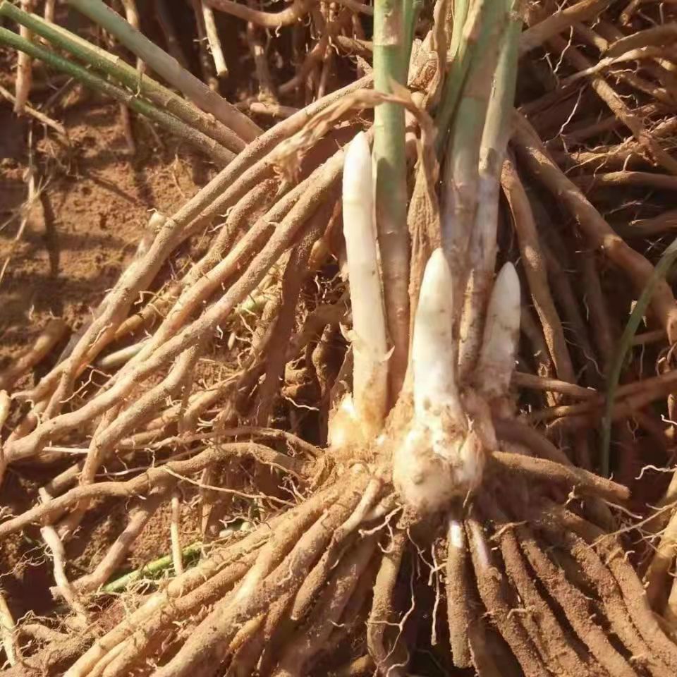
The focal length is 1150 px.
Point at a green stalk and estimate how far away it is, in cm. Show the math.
Position in the image: (153, 569)
Endpoints: (101, 590), (202, 549)
Apparent size = √((202 − 101)² + (590 − 549)²) = 109 px
Real size ≈ 5.4 cm
Depth = focal length × real size / apparent size = 1150 × 5.4 / 109 = 57.0 cm
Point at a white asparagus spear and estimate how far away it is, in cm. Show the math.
Position in the image: (364, 291)
Endpoints: (355, 137), (374, 435)
Apparent size = √((374 − 355)² + (435 − 137)²) = 299 px
Real size ≈ 12.7 cm
Depth = focal length × real size / apparent size = 1150 × 12.7 / 299 = 48.8 cm
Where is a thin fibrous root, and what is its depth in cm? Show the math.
Position in the image: (458, 593)
Endpoints: (455, 520), (461, 666)
Apparent size = √((461 − 455)² + (666 − 520)²) = 146 px
Real size ≈ 6.2 cm
Depth = focal length × real size / apparent size = 1150 × 6.2 / 146 = 48.8 cm
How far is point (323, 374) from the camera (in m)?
0.584
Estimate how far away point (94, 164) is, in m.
0.670
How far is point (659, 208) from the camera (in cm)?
59.7
